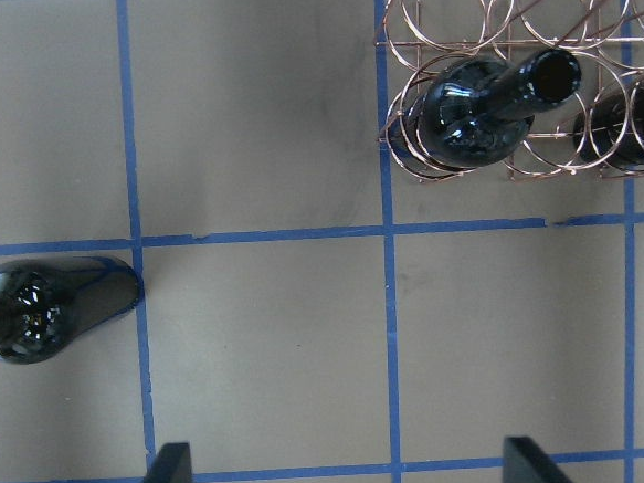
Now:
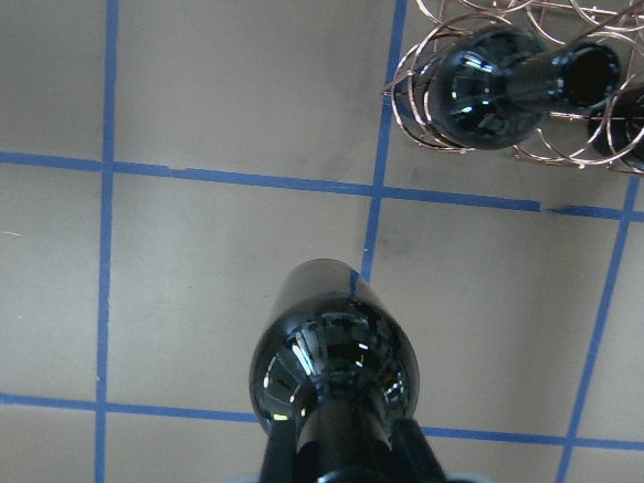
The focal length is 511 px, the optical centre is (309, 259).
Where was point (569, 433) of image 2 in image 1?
[626, 445]
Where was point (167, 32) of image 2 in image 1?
[178, 117]
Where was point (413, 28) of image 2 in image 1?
[395, 79]
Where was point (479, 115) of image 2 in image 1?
[469, 135]
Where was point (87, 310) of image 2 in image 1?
[130, 383]
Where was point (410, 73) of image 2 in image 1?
[399, 113]
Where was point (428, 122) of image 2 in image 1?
[424, 154]
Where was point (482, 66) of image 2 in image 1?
[461, 93]
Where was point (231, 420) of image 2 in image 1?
[280, 477]
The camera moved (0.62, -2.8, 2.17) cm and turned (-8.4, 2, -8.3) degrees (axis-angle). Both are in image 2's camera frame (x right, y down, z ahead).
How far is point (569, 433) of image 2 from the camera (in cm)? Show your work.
Same point in image 1: (626, 445)
Lens distortion: small
Without the rotation = (626, 445) rotated by (8.4, -2, 8.3) degrees = (565, 400)
Parallax in y = 400 − 433 = -33 px
Pixels from centre = 400 − 259 = 141 px
Depth = (focal length × move down − pixels from centre × move ahead) ÷ parallax = (511 × (-2.8) − 141 × 2.17) ÷ (-33) = (-1430.8 − 305.97) ÷ (-33) = -1736.77 ÷ (-33) = 52.6 cm
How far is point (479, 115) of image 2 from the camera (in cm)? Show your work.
Same point in image 1: (469, 135)
Lens distortion: small
Without the rotation = (469, 135) rotated by (8.4, -2, 8.3) degrees = (478, 79)
Parallax in y = 79 − 115 = -36 px
Pixels from centre = 79 − 259 = -180 px
Depth = (focal length × move down − pixels from centre × move ahead) ÷ parallax = (511 × (-2.8) − (-180) × 2.17) ÷ (-36) = (-1430.8 − (-390.6)) ÷ (-36) = -1040.2 ÷ (-36) = 28.9 cm
